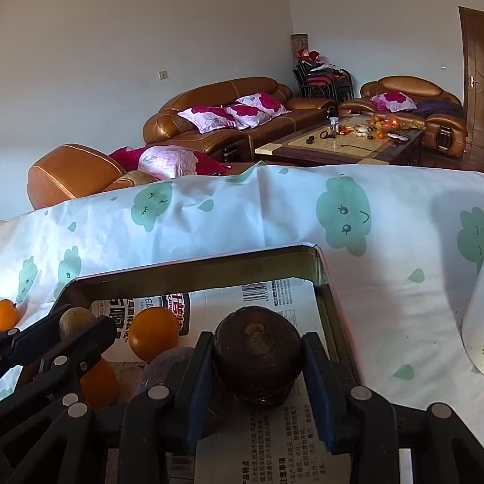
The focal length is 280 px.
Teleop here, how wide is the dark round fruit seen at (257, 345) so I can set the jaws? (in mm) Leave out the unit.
37
